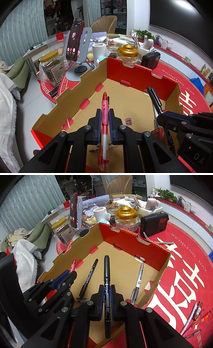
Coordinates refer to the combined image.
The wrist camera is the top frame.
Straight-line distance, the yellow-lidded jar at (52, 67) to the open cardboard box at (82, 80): 252 millimetres.
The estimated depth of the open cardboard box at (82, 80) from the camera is 196 millimetres.
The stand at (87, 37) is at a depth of 223 millimetres.
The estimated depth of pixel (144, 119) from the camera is 194 millimetres.
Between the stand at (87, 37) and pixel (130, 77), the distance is 194 millimetres.
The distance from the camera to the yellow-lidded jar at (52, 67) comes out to 326 millimetres.
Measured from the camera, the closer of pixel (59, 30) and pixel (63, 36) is pixel (63, 36).
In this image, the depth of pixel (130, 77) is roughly 255 millimetres.
